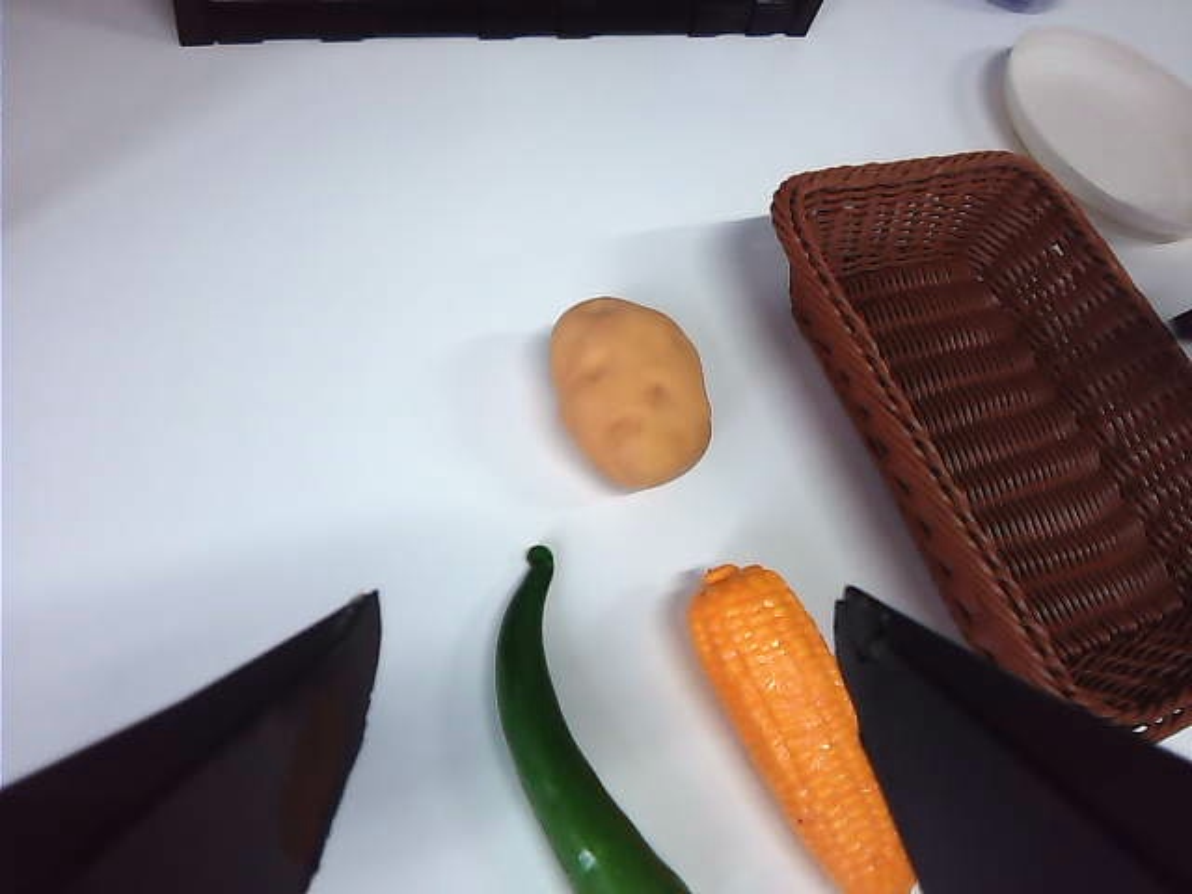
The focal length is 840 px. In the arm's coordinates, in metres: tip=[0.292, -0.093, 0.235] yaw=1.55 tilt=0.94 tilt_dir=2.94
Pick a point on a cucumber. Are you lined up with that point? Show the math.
Cucumber: at (561, 755)
Where the gripper would land, going straight down: (467, 826)
Error right in the image ≈ 0.026 m
Error up in the image ≈ 0.017 m
Image right, in the arm's axes = (cos(yaw), sin(yaw)) = (cos(1.55), sin(1.55)) = (0.021, 1.000)
Image up, in the arm's axes = (-sin(yaw), cos(yaw)) = (-1.000, 0.021)
Move = error right × image right + error up × image up = 0.026 × (0.021, 1.000) + 0.017 × (-1.000, 0.021) = (-0.016, 0.026) m
Target = tip + move = (0.292, -0.093) + (-0.016, 0.026) = (0.276, -0.067) m
Length of the move = √((-0.016)² + 0.026²) = 0.031 m
Lined up (within 0.02 m)? 0.031 ≥ 0.02, so no
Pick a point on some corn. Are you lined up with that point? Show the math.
Corn: at (799, 716)
Where the gripper would land, going straight down: (467, 826)
Error right in the image ≈ 0.108 m
Error up in the image ≈ 0.031 m
Image right, in the arm's axes = (cos(yaw), sin(yaw)) = (cos(1.55), sin(1.55)) = (0.021, 1.000)
Image up, in the arm's axes = (-sin(yaw), cos(yaw)) = (-1.000, 0.021)
Move = error right × image right + error up × image up = 0.108 × (0.021, 1.000) + 0.031 × (-1.000, 0.021) = (-0.029, 0.109) m
Target = tip + move = (0.292, -0.093) + (-0.029, 0.109) = (0.263, 0.016) m
Length of the move = √((-0.029)² + 0.109²) = 0.113 m
Lined up (within 0.02 m)? 0.113 ≥ 0.02, so no
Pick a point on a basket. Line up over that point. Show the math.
Basket: at (1006, 412)
Where the gripper would land, going straight down: (467, 826)
Error right in the image ≈ 0.262 m
Error up in the image ≈ 0.205 m
Image right, in the arm's axes = (cos(yaw), sin(yaw)) = (cos(1.55), sin(1.55)) = (0.021, 1.000)
Image up, in the arm's axes = (-sin(yaw), cos(yaw)) = (-1.000, 0.021)
Move = error right × image right + error up × image up = 0.262 × (0.021, 1.000) + 0.205 × (-1.000, 0.021) = (-0.199, 0.266) m
Target = tip + move = (0.292, -0.093) + (-0.199, 0.266) = (0.093, 0.173) m
Length of the move = √((-0.199)² + 0.266²) = 0.332 m
Already lined up (within 0.02 m)? 0.332 ≥ 0.02, so no
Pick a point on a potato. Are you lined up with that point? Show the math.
Potato: at (632, 392)
Where the gripper would land, going straight down: (467, 826)
Error right in the image ≈ 0.046 m
Error up in the image ≈ 0.155 m
Image right, in the arm's axes = (cos(yaw), sin(yaw)) = (cos(1.55), sin(1.55)) = (0.021, 1.000)
Image up, in the arm's axes = (-sin(yaw), cos(yaw)) = (-1.000, 0.021)
Move = error right × image right + error up × image up = 0.046 × (0.021, 1.000) + 0.155 × (-1.000, 0.021) = (-0.154, 0.049) m
Target = tip + move = (0.292, -0.093) + (-0.154, 0.049) = (0.138, -0.044) m
Length of the move = √((-0.154)² + 0.049²) = 0.162 m
Lined up (within 0.02 m)? 0.162 ≥ 0.02, so no
